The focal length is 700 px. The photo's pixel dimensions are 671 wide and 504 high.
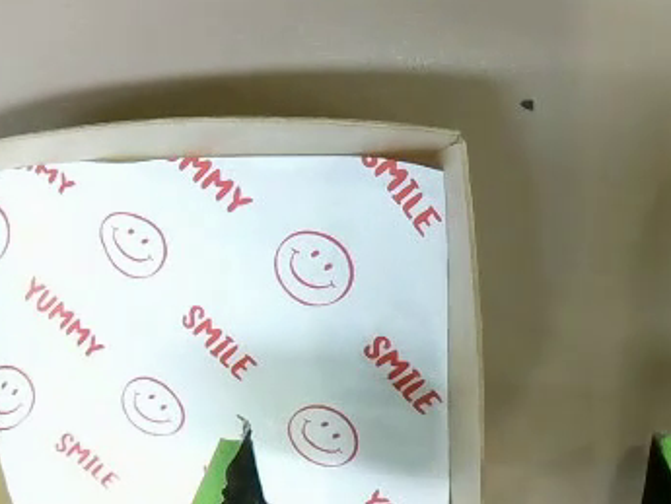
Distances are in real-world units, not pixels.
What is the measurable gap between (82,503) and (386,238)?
12.7cm

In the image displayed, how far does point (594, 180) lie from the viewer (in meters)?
0.13

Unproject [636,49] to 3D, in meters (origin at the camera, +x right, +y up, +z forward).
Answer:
(0.056, 0.039, 0.121)

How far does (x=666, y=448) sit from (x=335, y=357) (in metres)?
0.07

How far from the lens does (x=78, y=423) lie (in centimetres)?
18.5

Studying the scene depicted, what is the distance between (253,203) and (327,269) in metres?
0.02

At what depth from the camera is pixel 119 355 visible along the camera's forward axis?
0.569 ft

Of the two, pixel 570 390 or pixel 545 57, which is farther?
pixel 570 390

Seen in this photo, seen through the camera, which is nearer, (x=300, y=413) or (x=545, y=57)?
(x=545, y=57)

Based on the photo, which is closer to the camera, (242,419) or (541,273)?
(541,273)

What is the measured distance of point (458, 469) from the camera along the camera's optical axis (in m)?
0.16

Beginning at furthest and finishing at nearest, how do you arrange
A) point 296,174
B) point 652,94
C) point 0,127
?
point 0,127
point 296,174
point 652,94

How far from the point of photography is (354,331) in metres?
0.15

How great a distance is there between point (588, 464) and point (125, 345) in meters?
0.12

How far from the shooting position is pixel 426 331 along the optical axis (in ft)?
0.49

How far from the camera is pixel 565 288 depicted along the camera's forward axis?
141mm

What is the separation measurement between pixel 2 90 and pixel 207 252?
68 mm

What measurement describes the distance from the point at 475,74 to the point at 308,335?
0.07 metres

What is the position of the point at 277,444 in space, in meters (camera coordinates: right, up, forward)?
(-0.015, -0.047, 0.170)

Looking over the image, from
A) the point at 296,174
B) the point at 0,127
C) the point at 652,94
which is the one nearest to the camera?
the point at 652,94

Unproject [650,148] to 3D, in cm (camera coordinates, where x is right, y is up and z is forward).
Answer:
(6.1, 2.0, 12.7)

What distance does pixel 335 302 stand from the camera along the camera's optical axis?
0.15 m

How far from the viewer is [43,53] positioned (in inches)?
6.08
